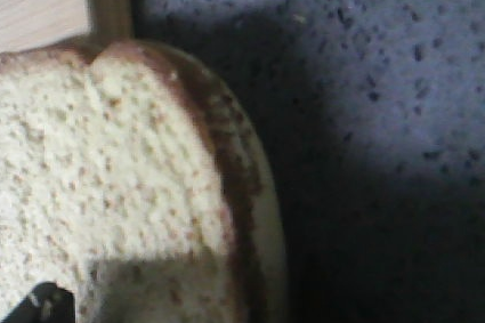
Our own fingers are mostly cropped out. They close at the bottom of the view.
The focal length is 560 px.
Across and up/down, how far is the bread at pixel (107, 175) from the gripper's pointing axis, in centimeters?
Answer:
The gripper should go 1.7 centimeters to the left and 2.6 centimeters up.
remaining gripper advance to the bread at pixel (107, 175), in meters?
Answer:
0.017 meters more.
